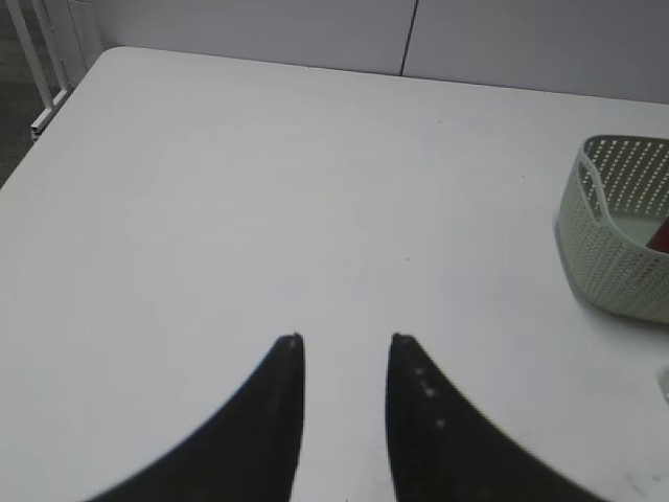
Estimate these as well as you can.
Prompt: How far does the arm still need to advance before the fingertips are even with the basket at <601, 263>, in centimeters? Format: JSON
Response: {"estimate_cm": 23.7}

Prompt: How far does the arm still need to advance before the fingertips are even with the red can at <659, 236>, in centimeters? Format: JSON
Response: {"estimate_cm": 27.0}

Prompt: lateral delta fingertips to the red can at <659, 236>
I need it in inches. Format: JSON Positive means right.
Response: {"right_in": 9.5}

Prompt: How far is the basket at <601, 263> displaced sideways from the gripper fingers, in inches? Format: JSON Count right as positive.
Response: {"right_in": 7.3}

